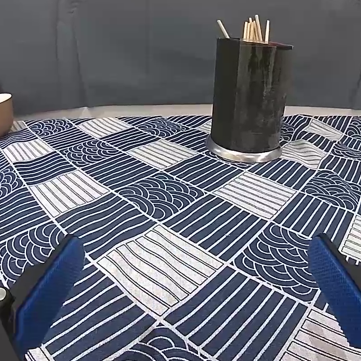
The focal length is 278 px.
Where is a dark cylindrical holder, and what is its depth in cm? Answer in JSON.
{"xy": [250, 100], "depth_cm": 35.1}
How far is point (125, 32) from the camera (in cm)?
51.6
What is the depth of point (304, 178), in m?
0.34
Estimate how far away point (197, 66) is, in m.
0.57
